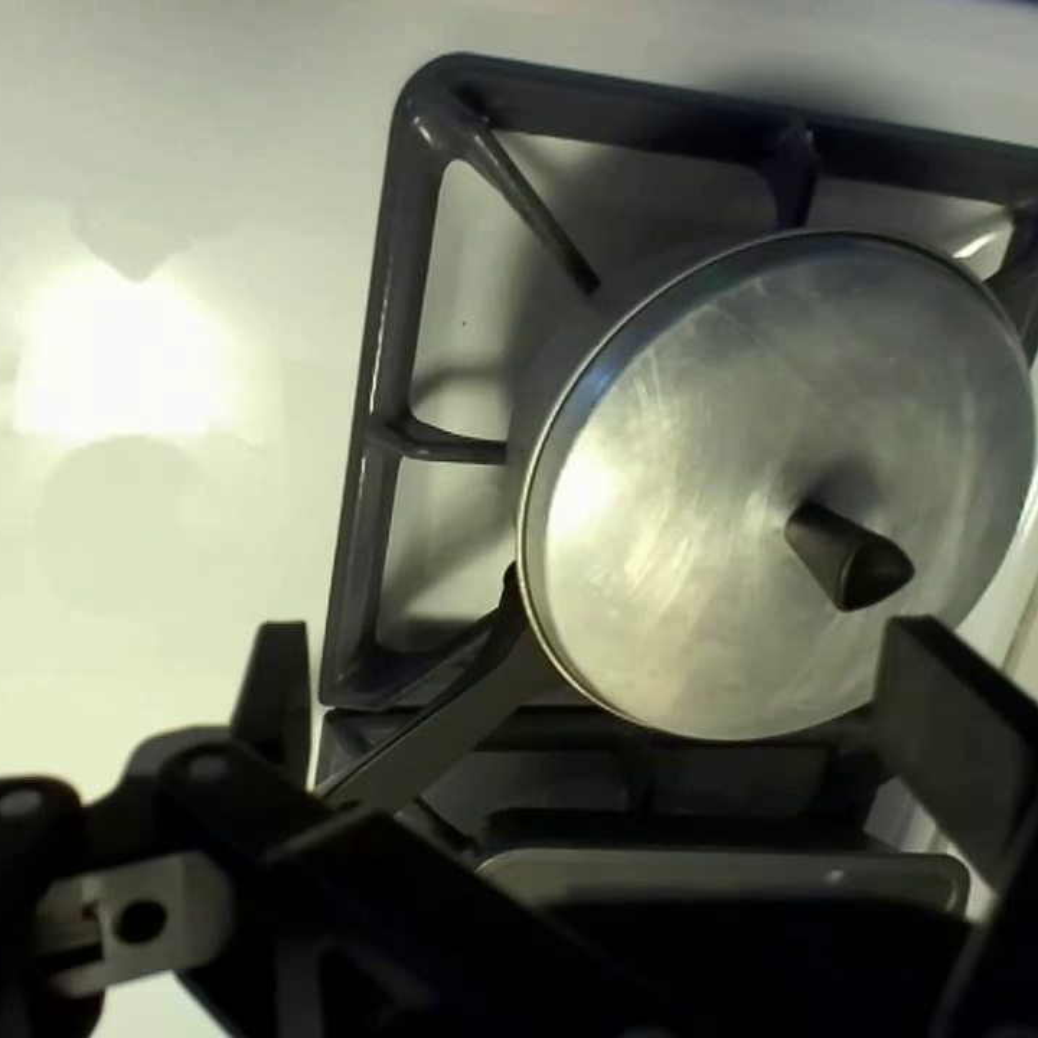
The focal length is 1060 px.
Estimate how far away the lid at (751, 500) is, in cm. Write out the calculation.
True span: about 15.8 cm
Edges: (558, 667), (990, 295)
Span in pixels = sqrt((990 - 558)^2 + (667 - 295)^2) = 570 px
Distance = focal length * true span / span in pixels = 1060 * 15.8 / 570 = 29.4 cm
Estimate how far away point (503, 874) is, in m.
0.370
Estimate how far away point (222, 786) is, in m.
0.111
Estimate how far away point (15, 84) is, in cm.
30.2
